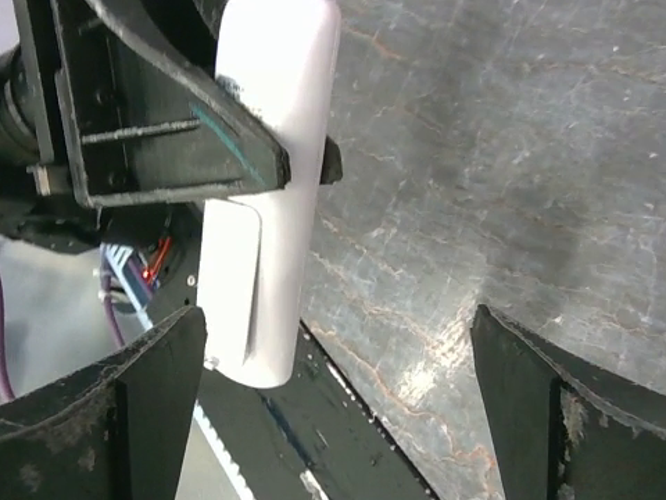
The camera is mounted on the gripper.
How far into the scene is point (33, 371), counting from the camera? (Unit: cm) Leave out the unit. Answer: 59.1
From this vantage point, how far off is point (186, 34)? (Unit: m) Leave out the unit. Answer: 0.219
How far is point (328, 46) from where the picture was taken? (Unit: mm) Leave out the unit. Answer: 167
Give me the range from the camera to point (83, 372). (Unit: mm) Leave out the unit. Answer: 100
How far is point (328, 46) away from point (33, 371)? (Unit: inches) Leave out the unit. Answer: 22.3
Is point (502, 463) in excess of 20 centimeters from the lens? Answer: No
